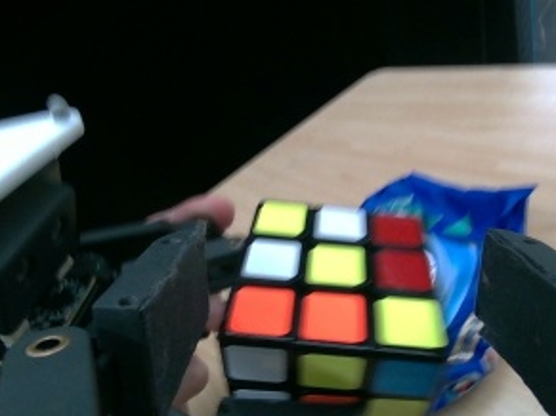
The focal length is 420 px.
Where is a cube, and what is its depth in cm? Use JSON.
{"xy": [335, 306], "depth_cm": 10.6}
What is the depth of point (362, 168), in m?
0.44
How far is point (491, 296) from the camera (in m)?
0.09
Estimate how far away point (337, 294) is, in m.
0.11
